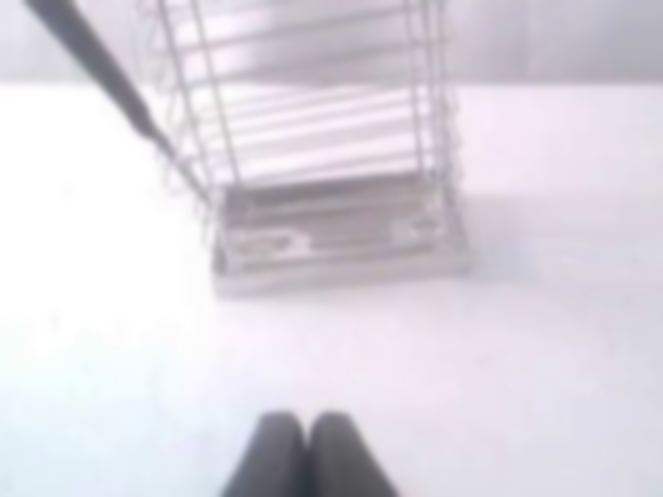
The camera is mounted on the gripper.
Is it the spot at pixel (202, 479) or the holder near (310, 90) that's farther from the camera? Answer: The holder near (310, 90)
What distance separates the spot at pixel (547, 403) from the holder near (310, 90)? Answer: Approx. 45 centimetres
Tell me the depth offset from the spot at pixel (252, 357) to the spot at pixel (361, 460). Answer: Approx. -34 centimetres
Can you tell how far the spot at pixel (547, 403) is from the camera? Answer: Approx. 39 centimetres
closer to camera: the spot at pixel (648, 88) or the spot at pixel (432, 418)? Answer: The spot at pixel (432, 418)
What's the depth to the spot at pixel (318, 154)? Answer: Approx. 66 centimetres
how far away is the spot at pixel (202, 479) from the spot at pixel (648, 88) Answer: Approx. 54 centimetres
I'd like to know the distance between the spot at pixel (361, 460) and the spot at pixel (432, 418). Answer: Approx. 30 centimetres
